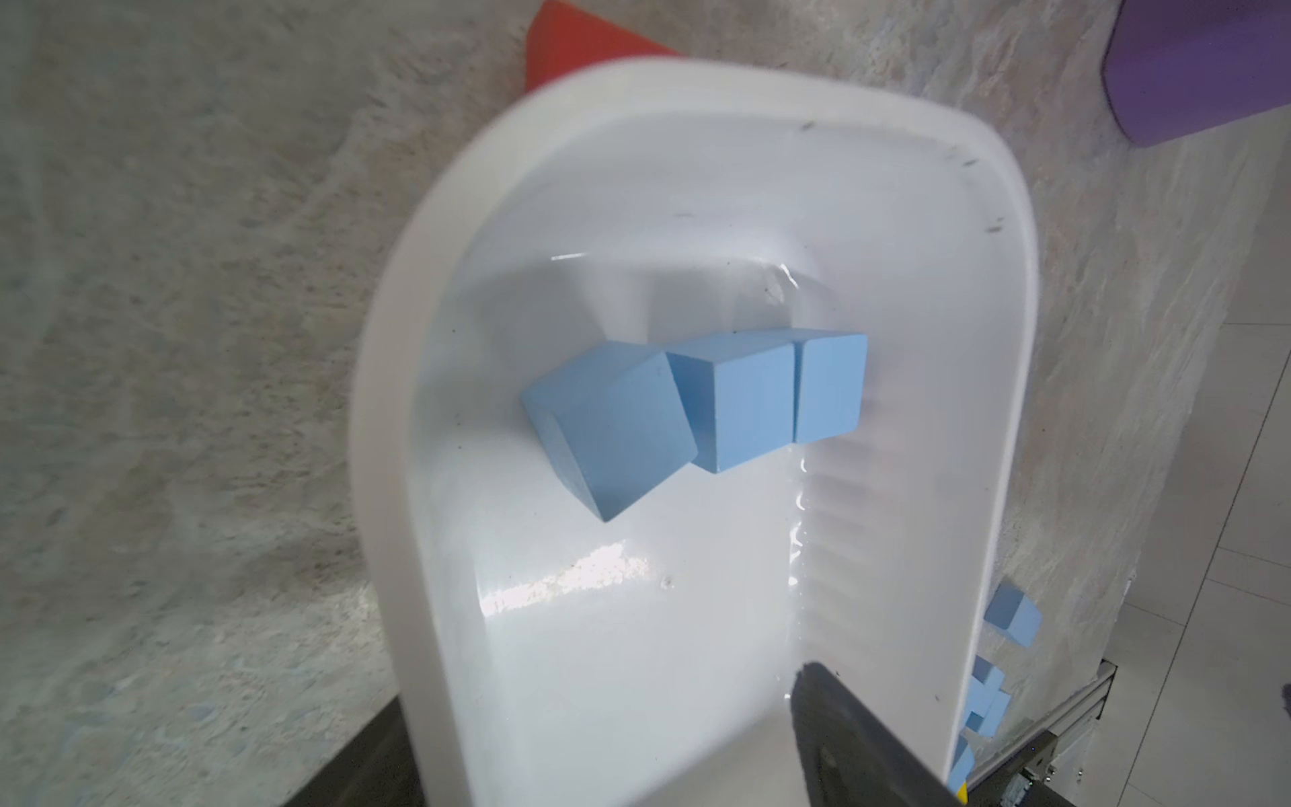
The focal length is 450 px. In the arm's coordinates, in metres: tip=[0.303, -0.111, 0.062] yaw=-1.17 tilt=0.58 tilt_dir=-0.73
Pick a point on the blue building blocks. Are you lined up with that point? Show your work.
Blue building blocks: pixel (733, 399)
Where the gripper would land: (553, 580)
Error right in the picture ≈ 0.036 m
Error up in the picture ≈ 0.051 m
Picture right, in the arm's axes = (cos(yaw), sin(yaw)) = (cos(-1.17), sin(-1.17)) = (0.390, -0.921)
Picture up, in the arm's axes = (-sin(yaw), cos(yaw)) = (0.921, 0.390)
Move = error right × picture right + error up × picture up = 0.036 × (0.390, -0.921) + 0.051 × (0.921, 0.390) = (0.061, -0.013) m
New position = tip + move = (0.303, -0.111) + (0.061, -0.013) = (0.364, -0.124) m
Length of the move = √(0.061² + (-0.013)²) = 0.062 m
Lined up (within 0.02 m)? 0.062 ≥ 0.02, so no
